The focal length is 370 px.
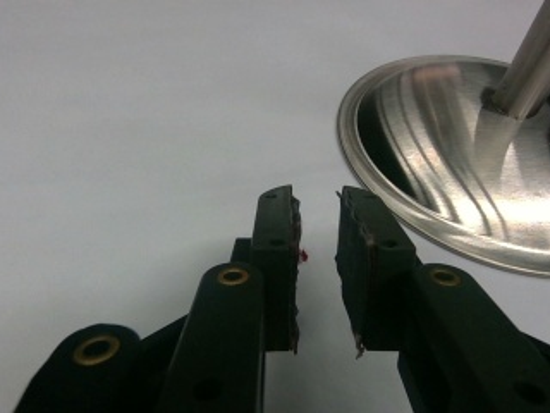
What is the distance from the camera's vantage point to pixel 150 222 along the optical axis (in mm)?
144

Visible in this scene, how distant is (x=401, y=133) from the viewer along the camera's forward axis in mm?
172

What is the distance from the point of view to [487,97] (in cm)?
18.7

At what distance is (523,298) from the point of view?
0.407 ft

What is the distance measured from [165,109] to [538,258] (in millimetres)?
175

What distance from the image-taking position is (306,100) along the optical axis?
19.6 centimetres

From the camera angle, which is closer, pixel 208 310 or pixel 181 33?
pixel 208 310

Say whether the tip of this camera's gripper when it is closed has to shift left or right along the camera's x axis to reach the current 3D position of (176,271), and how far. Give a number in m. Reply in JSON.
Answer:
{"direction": "left", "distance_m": 0.046}

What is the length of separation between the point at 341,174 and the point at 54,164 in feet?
0.411

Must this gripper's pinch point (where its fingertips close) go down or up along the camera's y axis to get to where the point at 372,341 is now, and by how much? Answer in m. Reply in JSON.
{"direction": "down", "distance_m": 0.026}

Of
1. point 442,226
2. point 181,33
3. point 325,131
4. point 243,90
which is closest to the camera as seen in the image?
point 442,226

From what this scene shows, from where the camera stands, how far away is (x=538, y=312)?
121 mm

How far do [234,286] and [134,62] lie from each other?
0.193 meters

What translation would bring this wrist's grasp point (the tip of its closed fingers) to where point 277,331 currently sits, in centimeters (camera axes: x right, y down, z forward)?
(-1.1, 2.4, -3.4)

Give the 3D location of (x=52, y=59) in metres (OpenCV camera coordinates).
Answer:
(-0.130, -0.086, 0.219)

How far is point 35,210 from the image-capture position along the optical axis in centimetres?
14.7

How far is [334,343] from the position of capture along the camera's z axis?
11.5 centimetres

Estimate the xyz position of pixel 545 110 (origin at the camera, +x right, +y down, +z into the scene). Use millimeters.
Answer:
(135, -47, 181)

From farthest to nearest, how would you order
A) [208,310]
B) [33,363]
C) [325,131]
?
[325,131] > [33,363] > [208,310]

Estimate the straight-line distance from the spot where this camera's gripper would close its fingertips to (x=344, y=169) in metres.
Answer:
0.059

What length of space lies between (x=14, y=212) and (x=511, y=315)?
0.185 metres

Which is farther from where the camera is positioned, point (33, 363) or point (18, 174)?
point (18, 174)

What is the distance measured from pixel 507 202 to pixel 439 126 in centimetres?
4.8

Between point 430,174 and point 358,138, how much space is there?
0.035 m

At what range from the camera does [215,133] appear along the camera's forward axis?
0.179 meters

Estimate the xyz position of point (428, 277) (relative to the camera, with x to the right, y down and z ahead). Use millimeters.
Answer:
(28, 13, 67)

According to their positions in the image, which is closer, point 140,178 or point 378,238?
point 378,238
